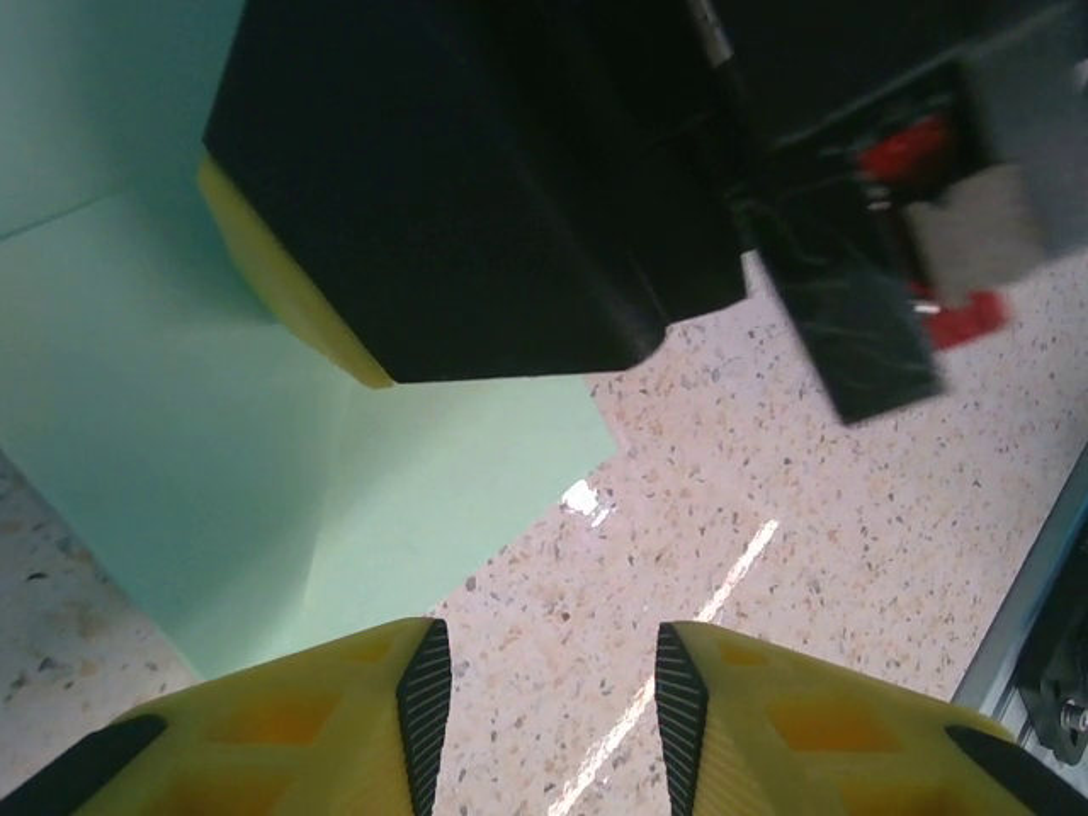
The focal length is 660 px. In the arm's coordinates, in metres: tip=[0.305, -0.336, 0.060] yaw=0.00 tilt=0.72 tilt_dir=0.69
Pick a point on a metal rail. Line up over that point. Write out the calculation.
Metal rail: at (1007, 643)
Spot straight below the gripper: (418, 569)
Offset right in the picture ~ 0.267 m
Offset up in the picture ~ -0.074 m
Picture right, in the arm's axes = (cos(yaw), sin(yaw)) = (cos(0.00), sin(0.00)) = (1.000, 0.000)
Picture up, in the arm's axes = (-sin(yaw), cos(yaw)) = (0.000, 1.000)
Move = offset right * picture right + offset up * picture up = 0.267 * (1.000, 0.000) + (-0.074) * (0.000, 1.000) = (0.267, -0.074) m
Goal = tip + move = (0.305, -0.336) + (0.267, -0.074) = (0.572, -0.410) m
Distance to move = sqrt(0.267**2 + (-0.074)**2) = 0.277 m
Lined up before the move (within 0.02 m)? 0.277 >= 0.02, so no
